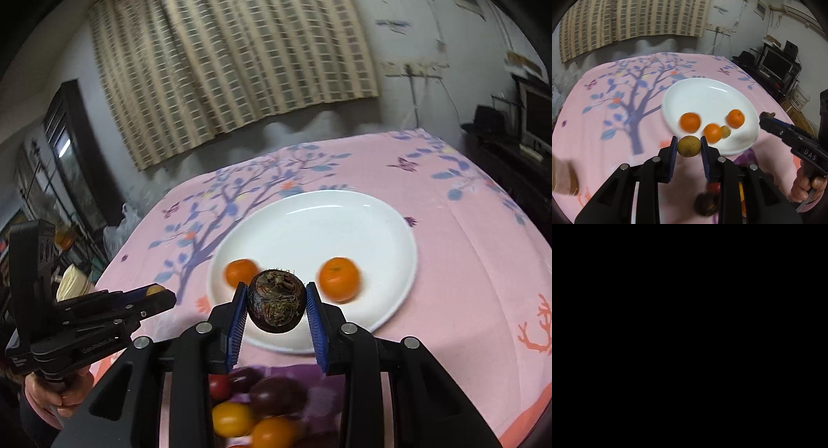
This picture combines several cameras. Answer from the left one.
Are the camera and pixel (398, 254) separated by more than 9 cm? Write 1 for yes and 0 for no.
1
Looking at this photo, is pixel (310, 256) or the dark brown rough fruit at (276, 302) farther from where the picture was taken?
I'd go with pixel (310, 256).
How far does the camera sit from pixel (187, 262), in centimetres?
Roughly 35.0 cm from the viewpoint.
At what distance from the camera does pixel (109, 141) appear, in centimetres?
Estimated at 106.7 cm.
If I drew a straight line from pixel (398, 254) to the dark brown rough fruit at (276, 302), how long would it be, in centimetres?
Looks like 17.7 cm.
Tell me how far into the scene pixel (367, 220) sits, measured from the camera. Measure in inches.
Somewhere near 11.0 in.
